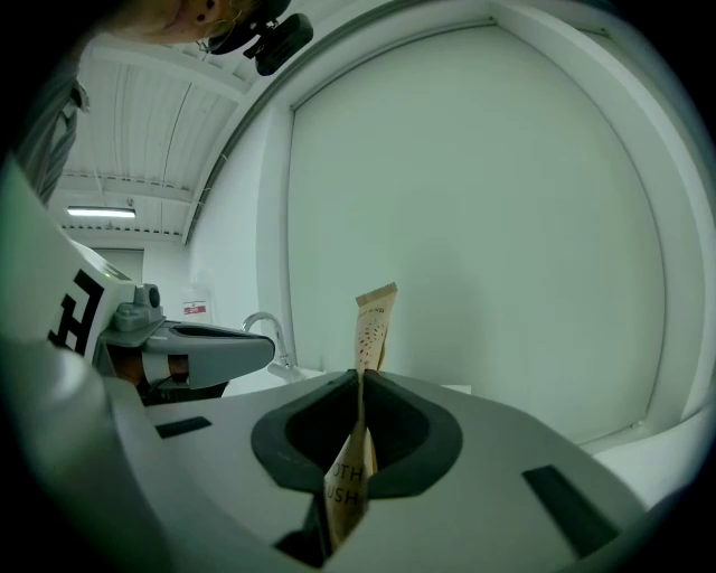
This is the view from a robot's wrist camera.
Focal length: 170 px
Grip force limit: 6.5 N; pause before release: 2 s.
Looking at this photo, what's the depth of the flat tan tube near (373, 325) (centimeters)?
Answer: 13.4cm.
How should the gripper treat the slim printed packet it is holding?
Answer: Grip it gently and keep it steady so the thin wrapper doesn't crumple or tear.
Checking: how far is the spot at (338, 216) from the spot at (212, 251) (centimeters)?
Answer: 133.2cm.
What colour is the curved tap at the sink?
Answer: Silver
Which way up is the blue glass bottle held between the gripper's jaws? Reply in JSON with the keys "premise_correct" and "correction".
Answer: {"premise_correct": false, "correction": "The jaws are holding a thin paper-like packet with dark printing, not a blue glass bottle."}
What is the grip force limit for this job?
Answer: 6.5 N
What distance separates the spot at (389, 178) from the flat tan tube near (373, 325) (centimeters)?
Answer: 57.0cm.
